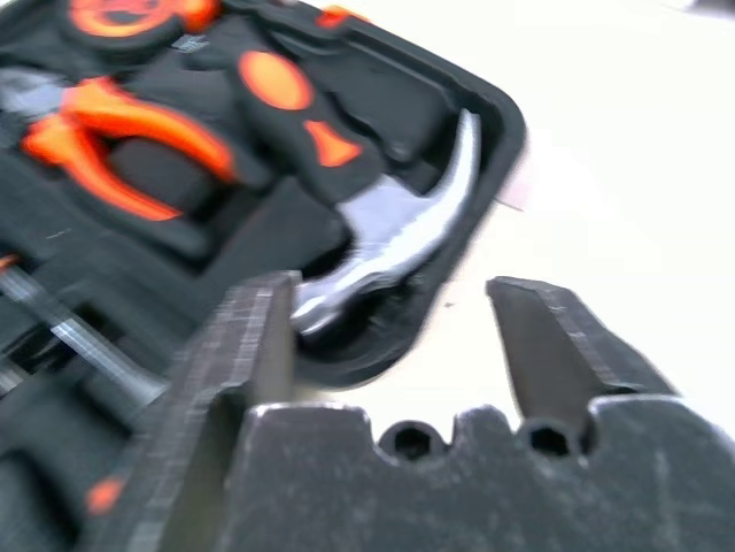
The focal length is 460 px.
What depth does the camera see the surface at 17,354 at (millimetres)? ~149 mm
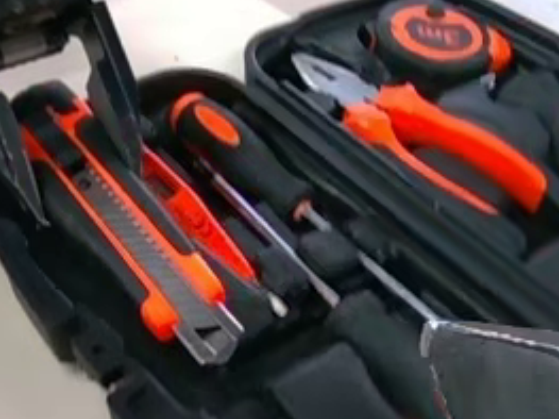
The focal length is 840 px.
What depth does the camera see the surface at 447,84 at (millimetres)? ~408 mm
